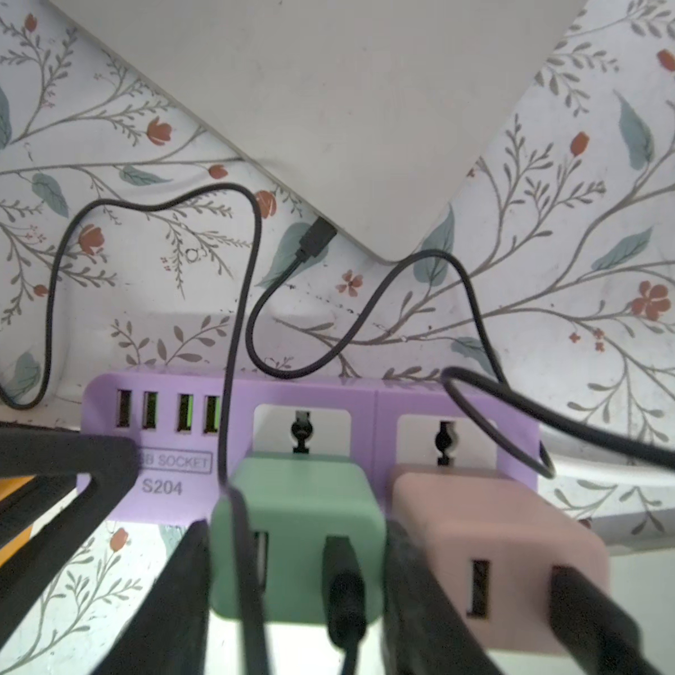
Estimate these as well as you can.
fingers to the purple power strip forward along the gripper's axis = 3.1cm.
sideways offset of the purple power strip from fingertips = Left by 4.3cm.
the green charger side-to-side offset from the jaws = Right by 0.1cm.
